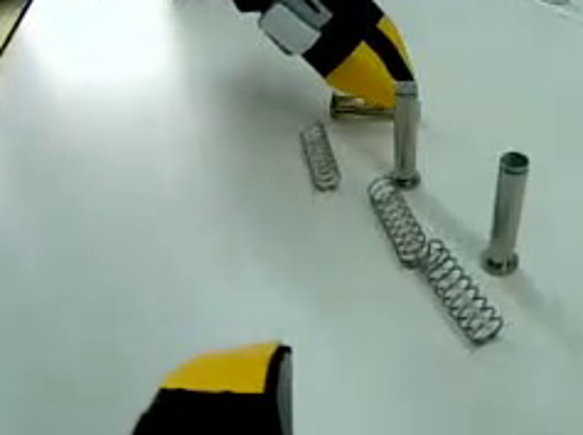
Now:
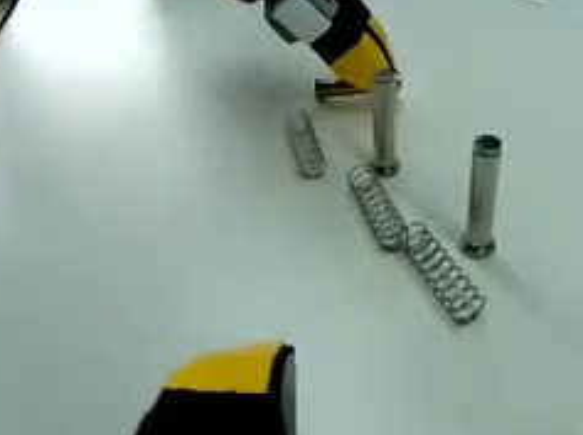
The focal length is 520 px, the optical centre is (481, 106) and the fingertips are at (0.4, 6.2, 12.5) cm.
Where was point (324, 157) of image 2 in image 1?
[339, 169]
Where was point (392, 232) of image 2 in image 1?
[413, 247]
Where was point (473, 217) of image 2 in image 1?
[496, 234]
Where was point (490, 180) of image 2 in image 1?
[516, 198]
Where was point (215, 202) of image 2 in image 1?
[230, 211]
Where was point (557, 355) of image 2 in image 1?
[575, 374]
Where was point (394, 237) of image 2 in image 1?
[414, 252]
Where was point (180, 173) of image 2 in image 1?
[195, 181]
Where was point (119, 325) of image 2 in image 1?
[131, 334]
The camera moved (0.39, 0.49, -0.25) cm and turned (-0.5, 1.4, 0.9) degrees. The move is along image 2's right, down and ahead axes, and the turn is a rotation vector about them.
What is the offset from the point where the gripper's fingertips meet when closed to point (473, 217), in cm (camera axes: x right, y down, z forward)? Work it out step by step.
Same point in image 1: (496, 234)
Lens distortion: too large to triangulate
Depth ≈ 21.7 cm
Right of the camera = (x − centre x) × depth / focal length = (473 − 481) × 21.7 / 520 = -0.3 cm
Down from the camera = (y − centre y) × depth / focal length = (217 − 106) × 21.7 / 520 = 4.6 cm
Offset = (right, down, depth) − fingertips = (-0.3, 4.6, 21.7) − (0.4, 6.2, 12.5) = (-0.7, -1.6, 9.2) cm
Would closing now pinch that exact spot? no
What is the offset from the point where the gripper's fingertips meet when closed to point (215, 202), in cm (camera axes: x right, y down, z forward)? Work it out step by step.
Same point in image 1: (230, 211)
Lens distortion: too large to triangulate
Depth ≈ 23.7 cm
Right of the camera ≈ -13.6 cm
Down from the camera ≈ 4.9 cm
Offset = (right, down, depth) − fingertips = (-13.6, 4.9, 23.7) − (0.4, 6.2, 12.5) = (-14.0, -1.3, 11.2) cm
Would closing now pinch that exact spot? no
